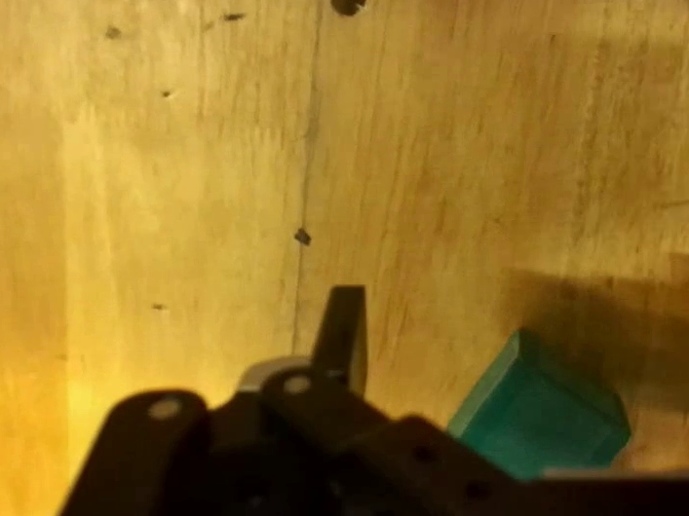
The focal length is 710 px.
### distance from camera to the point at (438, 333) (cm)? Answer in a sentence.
The point at (438, 333) is at a depth of 24.1 centimetres.

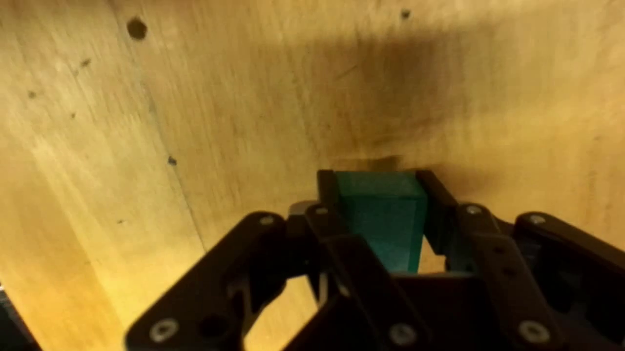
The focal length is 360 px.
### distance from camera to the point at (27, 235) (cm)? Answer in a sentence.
The point at (27, 235) is at a depth of 25.5 centimetres.

